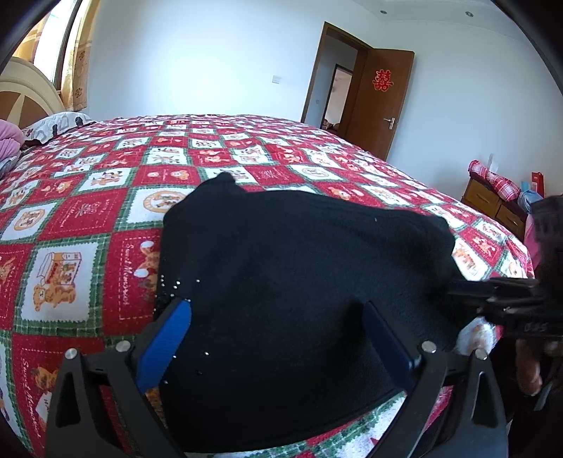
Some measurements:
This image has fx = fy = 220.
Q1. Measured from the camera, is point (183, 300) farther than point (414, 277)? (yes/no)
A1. No.

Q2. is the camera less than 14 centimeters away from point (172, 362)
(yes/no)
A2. Yes.

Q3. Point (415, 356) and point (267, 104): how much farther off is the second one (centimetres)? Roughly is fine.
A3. 203 centimeters.

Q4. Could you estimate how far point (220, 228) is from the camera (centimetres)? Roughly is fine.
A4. 13 centimeters.

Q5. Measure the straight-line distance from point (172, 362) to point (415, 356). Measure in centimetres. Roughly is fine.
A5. 11 centimeters.

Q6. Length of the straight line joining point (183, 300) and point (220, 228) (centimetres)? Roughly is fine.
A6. 5 centimeters.

